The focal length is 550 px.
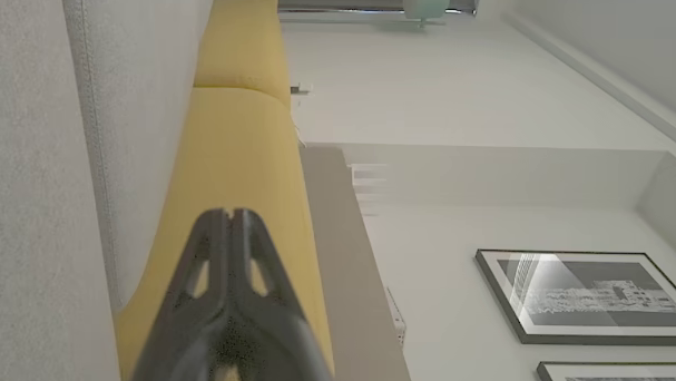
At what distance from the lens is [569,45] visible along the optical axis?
3.464 metres

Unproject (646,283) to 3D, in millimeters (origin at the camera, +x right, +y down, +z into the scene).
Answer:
(1035, 316, 2082)

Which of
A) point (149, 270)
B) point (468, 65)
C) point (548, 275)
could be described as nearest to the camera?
point (149, 270)

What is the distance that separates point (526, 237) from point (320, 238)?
971 mm

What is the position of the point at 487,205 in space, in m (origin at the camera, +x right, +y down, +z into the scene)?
(0.601, 0.060, 2.419)

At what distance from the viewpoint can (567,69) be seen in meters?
3.201

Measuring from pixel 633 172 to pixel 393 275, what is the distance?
3.807 ft

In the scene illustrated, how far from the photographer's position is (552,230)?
2322 millimetres

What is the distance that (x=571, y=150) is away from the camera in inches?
92.29

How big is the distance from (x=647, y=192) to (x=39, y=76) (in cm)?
260.3

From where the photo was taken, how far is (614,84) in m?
2.926

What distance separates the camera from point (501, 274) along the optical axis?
200.5 centimetres

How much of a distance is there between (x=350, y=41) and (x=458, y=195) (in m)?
1.354

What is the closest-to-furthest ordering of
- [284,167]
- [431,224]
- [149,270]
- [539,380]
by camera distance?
[149,270] → [284,167] → [539,380] → [431,224]

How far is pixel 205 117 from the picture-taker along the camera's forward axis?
1518 millimetres

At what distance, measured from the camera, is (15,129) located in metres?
0.267

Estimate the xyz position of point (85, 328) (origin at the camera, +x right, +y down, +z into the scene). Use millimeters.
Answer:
(-194, 108, 395)

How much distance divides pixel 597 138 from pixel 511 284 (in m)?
0.863

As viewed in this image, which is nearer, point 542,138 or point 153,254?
point 153,254

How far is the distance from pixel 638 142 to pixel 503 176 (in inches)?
22.41

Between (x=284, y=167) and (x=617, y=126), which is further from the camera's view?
(x=617, y=126)

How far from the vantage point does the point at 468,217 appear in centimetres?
231.6
